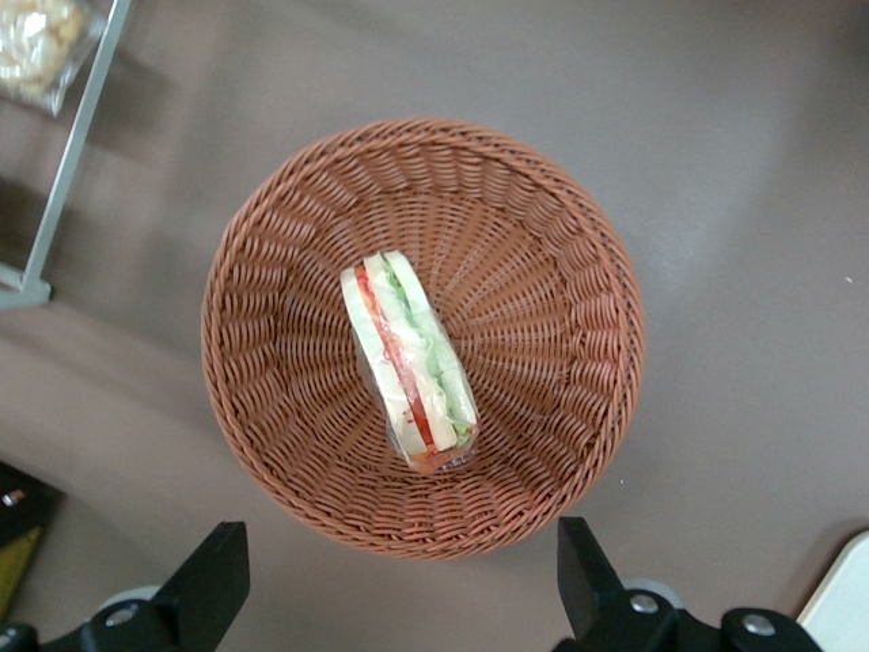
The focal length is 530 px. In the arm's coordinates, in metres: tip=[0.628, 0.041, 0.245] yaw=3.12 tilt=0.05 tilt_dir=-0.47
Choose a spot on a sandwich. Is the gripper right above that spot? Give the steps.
Sandwich: at (417, 374)
Where the gripper would land: (426, 395)
Gap right in the image ≈ -0.005 m
Gap up in the image ≈ 0.010 m
Image right, in the arm's axes = (cos(yaw), sin(yaw)) = (cos(3.12), sin(3.12)) = (-1.000, 0.022)
Image up, in the arm's axes = (-sin(yaw), cos(yaw)) = (-0.022, -1.000)
Move = gap right * image right + gap up * image up = -0.005 * (-1.000, 0.022) + 0.010 * (-0.022, -1.000) = (0.005, -0.010) m
Target = tip + move = (0.628, 0.041) + (0.005, -0.010) = (0.633, 0.031) m
Length of the move = sqrt(0.005^2 + (-0.010)^2) = 0.011 m
Lined up (within 0.02 m)? 0.011 < 0.02, so yes
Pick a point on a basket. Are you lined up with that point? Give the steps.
Basket: at (520, 261)
Where the gripper would land: (426, 395)
Gap right in the image ≈ 0.062 m
Gap up in the image ≈ 0.072 m
Image right, in the arm's axes = (cos(yaw), sin(yaw)) = (cos(3.12), sin(3.12)) = (-1.000, 0.022)
Image up, in the arm's axes = (-sin(yaw), cos(yaw)) = (-0.022, -1.000)
Move = gap right * image right + gap up * image up = 0.062 * (-1.000, 0.022) + 0.072 * (-0.022, -1.000) = (-0.064, -0.071) m
Target = tip + move = (0.628, 0.041) + (-0.064, -0.071) = (0.564, -0.030) m
Length of the move = sqrt((-0.064)^2 + (-0.071)^2) = 0.096 m
Lined up (within 0.02 m)? 0.096 >= 0.02, so no
